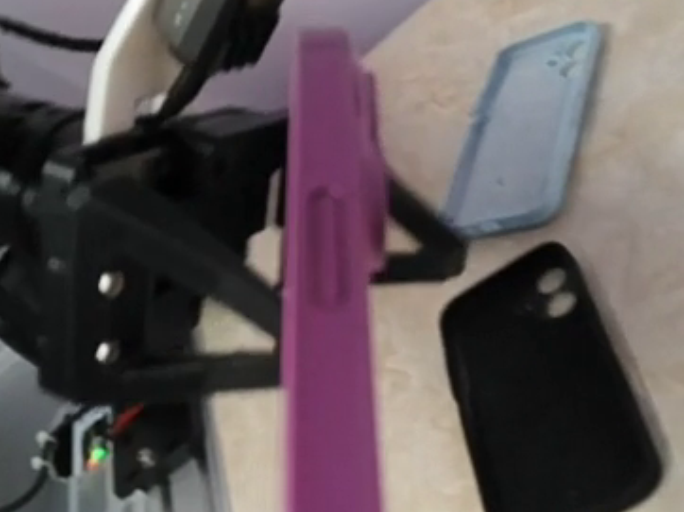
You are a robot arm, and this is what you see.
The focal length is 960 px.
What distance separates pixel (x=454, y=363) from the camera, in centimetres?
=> Somewhere near 46.7cm.
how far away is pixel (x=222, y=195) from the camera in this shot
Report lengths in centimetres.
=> 32.6cm or so.
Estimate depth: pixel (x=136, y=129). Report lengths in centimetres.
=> I'd say 31.0cm.
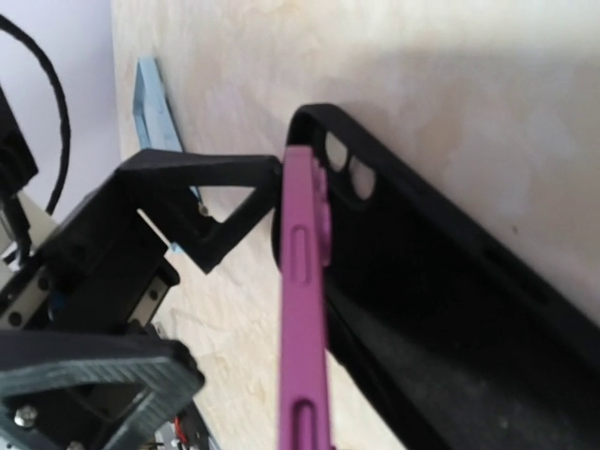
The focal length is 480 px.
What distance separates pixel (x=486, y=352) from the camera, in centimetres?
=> Somewhere near 11.8cm.
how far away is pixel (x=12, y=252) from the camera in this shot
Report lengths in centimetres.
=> 18.3cm or so.
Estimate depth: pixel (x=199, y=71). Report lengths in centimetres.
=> I'd say 27.6cm.
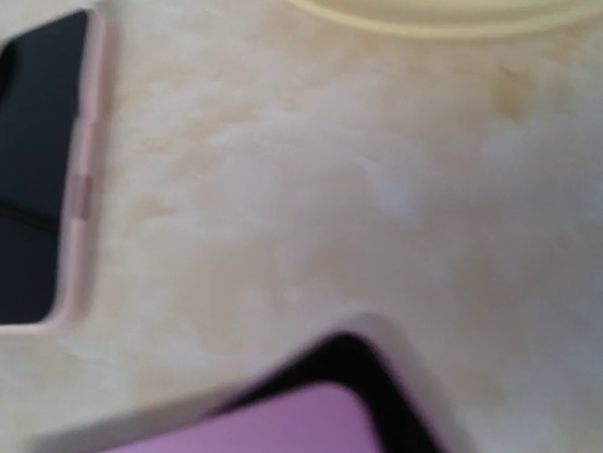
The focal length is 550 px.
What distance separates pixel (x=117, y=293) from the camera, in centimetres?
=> Somewhere near 20.3cm.
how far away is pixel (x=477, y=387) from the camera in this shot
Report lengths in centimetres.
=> 15.5cm or so.
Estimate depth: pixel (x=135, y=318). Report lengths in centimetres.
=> I'd say 19.7cm.
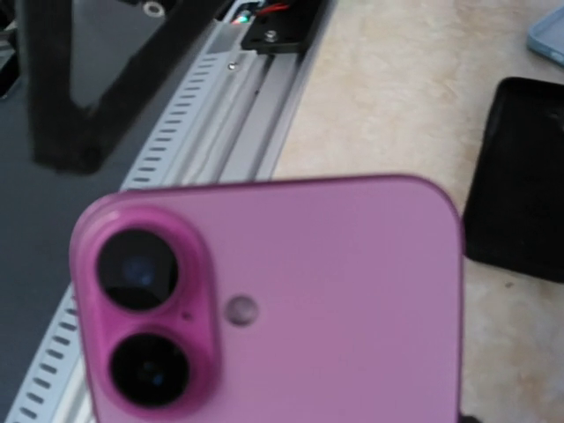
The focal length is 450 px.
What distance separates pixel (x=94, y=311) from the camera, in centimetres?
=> Somewhere near 7.3cm.
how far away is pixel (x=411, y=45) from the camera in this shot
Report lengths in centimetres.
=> 36.8cm or so.
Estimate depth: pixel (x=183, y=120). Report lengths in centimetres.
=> I'd say 38.9cm.
